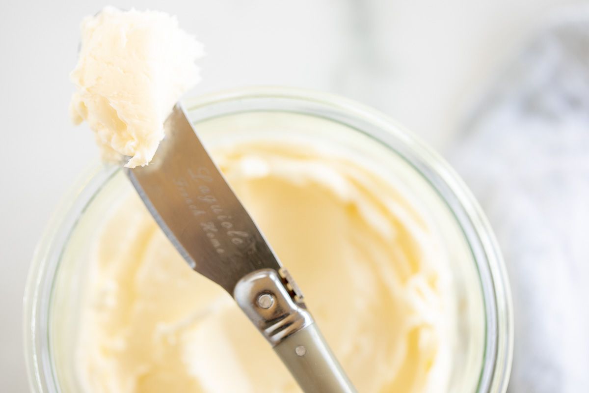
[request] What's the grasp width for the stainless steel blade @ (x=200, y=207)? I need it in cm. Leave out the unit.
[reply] 2
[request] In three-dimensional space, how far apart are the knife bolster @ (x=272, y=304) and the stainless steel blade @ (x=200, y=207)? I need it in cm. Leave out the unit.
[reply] 3
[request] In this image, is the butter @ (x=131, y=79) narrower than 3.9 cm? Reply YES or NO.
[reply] YES
